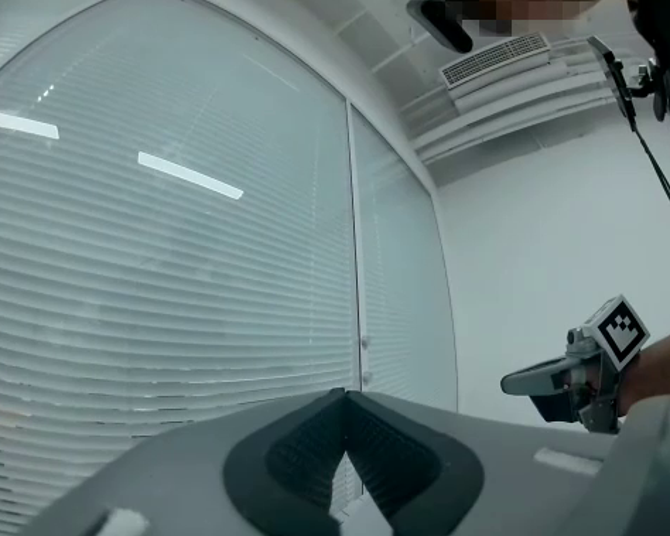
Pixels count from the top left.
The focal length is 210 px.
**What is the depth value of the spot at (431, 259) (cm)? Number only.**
137.1

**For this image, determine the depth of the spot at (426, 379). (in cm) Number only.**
91.6

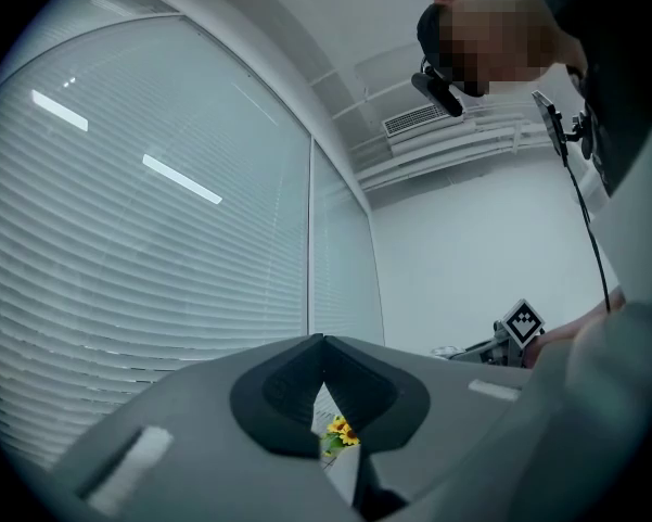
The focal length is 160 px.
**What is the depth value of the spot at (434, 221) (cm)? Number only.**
169.9

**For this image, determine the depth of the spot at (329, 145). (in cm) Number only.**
122.1

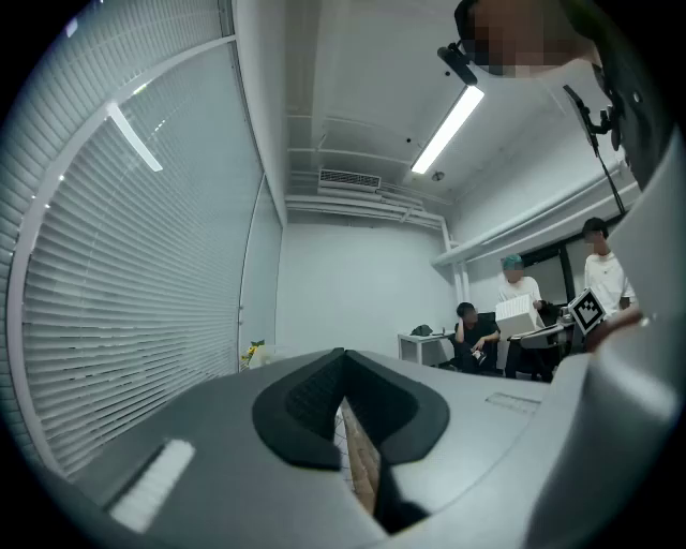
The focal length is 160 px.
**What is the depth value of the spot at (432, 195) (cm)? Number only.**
275.8

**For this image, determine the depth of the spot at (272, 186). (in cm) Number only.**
157.5

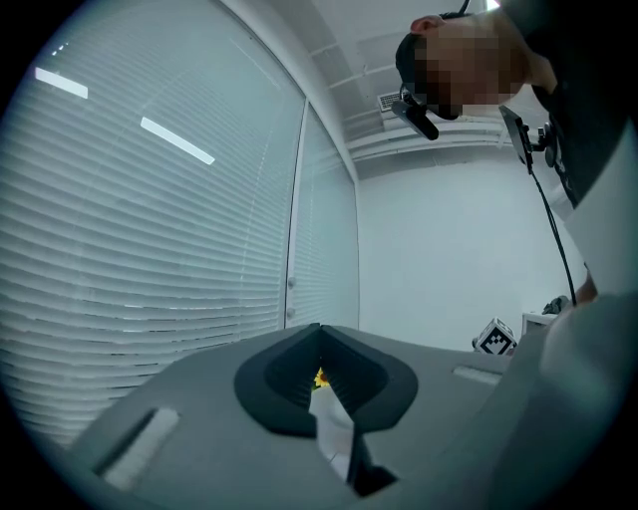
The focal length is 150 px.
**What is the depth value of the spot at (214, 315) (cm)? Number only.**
30.1

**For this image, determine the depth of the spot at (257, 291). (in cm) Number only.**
42.8

